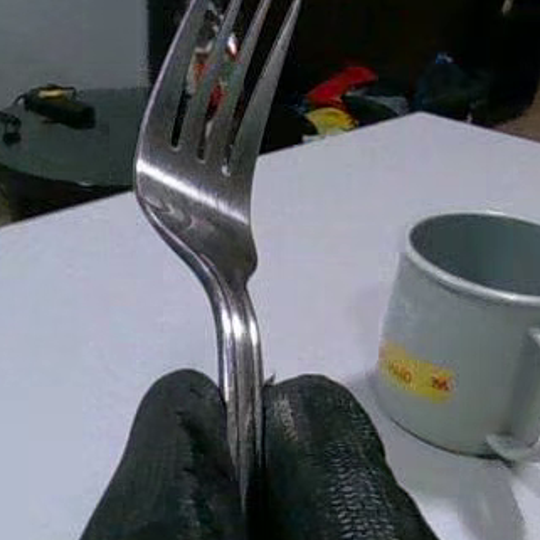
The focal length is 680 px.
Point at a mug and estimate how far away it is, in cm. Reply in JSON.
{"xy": [485, 335], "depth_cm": 26.7}
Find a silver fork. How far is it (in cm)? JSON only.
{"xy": [221, 174], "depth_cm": 12.5}
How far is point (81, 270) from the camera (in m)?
0.44
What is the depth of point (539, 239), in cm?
31.0
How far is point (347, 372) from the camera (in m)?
0.36
